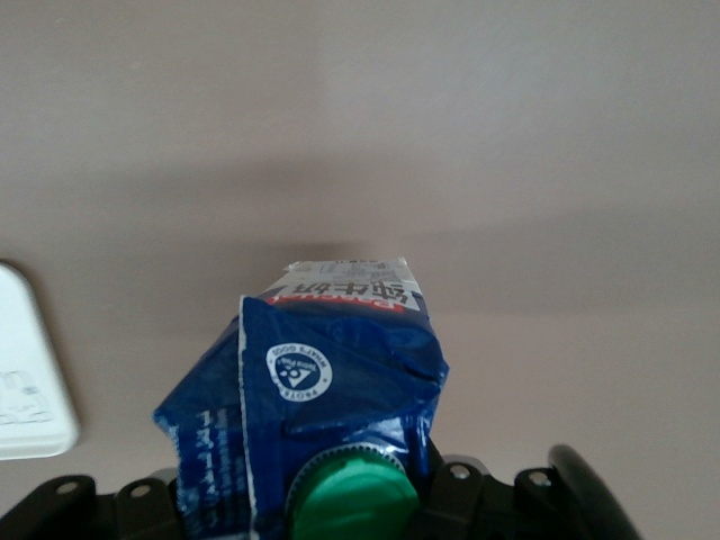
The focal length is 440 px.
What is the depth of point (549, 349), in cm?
41.7
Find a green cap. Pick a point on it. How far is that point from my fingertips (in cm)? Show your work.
Where the fingertips would meet: at (334, 430), depth ≈ 16.4 cm
Green cap: at (356, 495), depth ≈ 9.7 cm
Forward = object depth - fingertip depth = 9.7 - 16.4 = -6.7 cm
Right of the fingertips ≈ 0.9 cm
Down from the fingertips ≈ -1.0 cm
Straight-line distance = √(forward² + right² + down²) = √((-6.7)² + 0.9² + (-1.0)²) = 6.8 cm
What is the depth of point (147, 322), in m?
0.420
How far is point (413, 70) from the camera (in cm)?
34.5
